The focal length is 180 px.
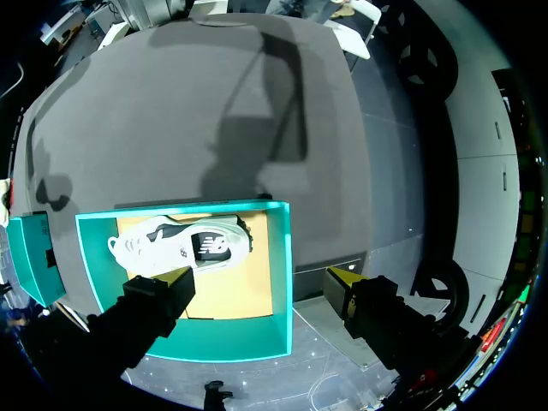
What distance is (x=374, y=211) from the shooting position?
1.305 metres

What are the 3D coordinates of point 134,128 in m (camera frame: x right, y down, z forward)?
(-0.314, -0.181, 0.319)

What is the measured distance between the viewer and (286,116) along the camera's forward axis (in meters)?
0.379

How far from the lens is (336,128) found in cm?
40.2

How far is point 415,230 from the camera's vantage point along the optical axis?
1438mm

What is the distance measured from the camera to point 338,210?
0.412 meters

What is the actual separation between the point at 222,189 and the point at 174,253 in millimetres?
164

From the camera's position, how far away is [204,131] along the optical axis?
351 millimetres

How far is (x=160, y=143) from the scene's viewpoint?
335 mm

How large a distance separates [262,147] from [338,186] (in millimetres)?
200

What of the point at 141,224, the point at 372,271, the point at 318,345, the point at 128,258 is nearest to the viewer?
the point at 128,258

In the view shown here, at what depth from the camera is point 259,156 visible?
1.226ft

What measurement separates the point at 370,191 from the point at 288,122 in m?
0.279

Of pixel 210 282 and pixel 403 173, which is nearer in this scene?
pixel 210 282

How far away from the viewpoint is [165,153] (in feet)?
1.111

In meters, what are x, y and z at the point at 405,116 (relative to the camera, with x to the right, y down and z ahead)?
(1.498, -0.951, 1.352)

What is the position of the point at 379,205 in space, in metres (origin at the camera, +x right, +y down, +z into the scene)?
(0.949, 0.009, 1.313)

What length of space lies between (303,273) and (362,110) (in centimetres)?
147.8

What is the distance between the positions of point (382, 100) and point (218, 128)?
1.763m

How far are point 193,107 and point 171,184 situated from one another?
0.589ft

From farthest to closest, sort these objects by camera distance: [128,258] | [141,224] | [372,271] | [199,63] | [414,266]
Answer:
[414,266] → [372,271] → [199,63] → [141,224] → [128,258]

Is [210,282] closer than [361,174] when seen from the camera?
Yes

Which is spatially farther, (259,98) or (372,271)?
(372,271)
